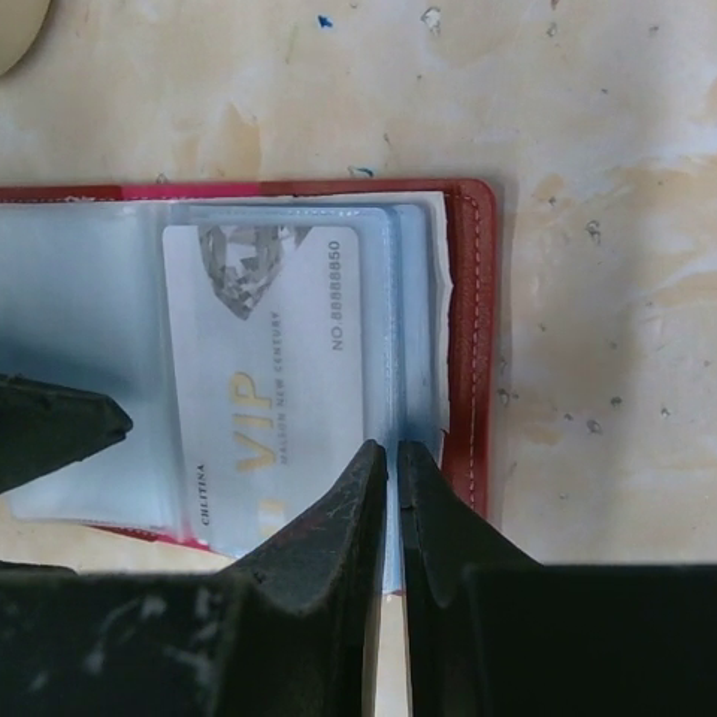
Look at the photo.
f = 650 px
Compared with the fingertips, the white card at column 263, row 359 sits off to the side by 3.2 centimetres to the left.
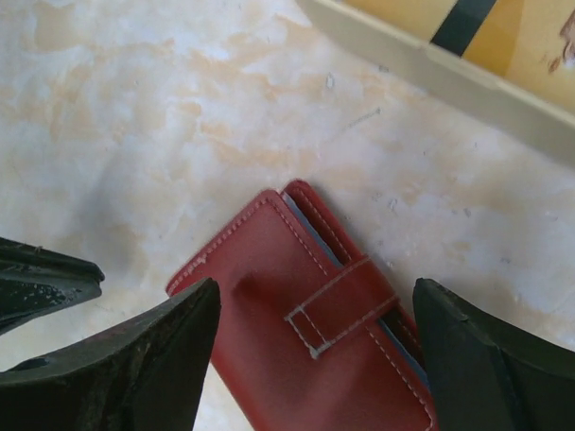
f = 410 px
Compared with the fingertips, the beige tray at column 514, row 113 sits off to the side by 5.9 centimetres to the right.
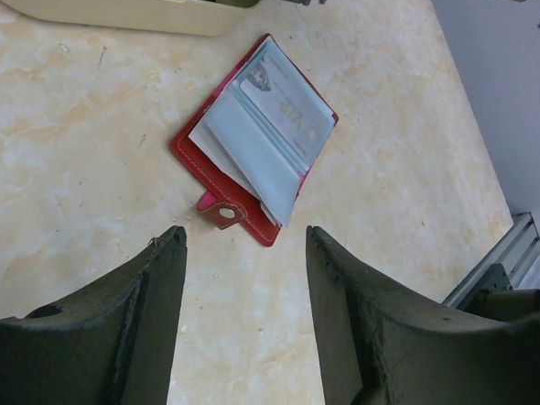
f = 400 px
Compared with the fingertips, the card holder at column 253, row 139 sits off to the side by 0.6 centimetres to the right.
